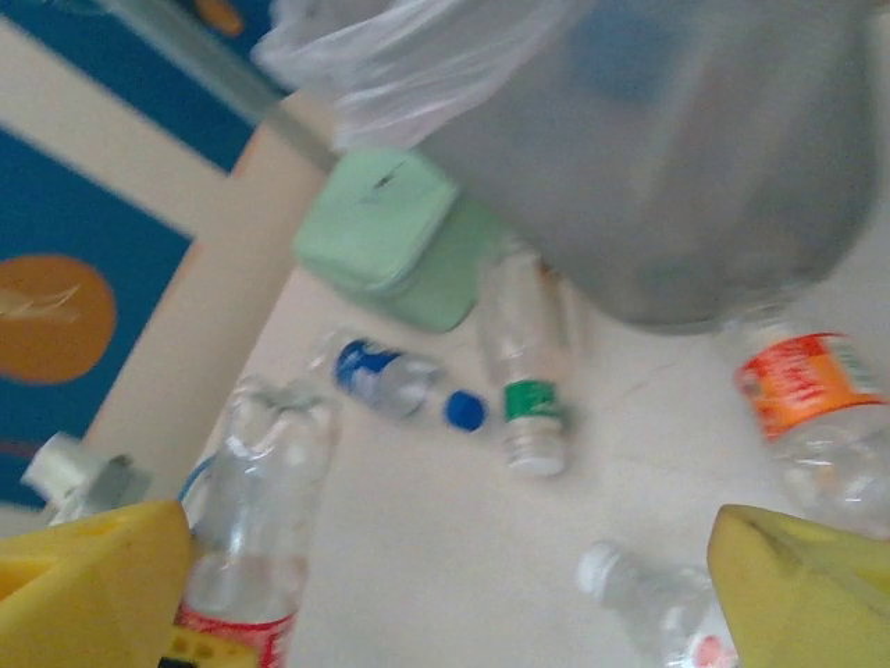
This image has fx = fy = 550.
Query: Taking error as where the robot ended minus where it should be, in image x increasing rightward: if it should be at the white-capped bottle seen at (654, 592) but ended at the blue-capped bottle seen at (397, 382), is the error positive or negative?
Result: negative
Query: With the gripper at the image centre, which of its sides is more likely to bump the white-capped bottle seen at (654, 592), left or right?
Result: right
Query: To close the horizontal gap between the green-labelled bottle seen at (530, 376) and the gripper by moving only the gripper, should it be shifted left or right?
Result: right
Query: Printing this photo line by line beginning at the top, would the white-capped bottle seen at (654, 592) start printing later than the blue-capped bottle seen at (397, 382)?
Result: yes
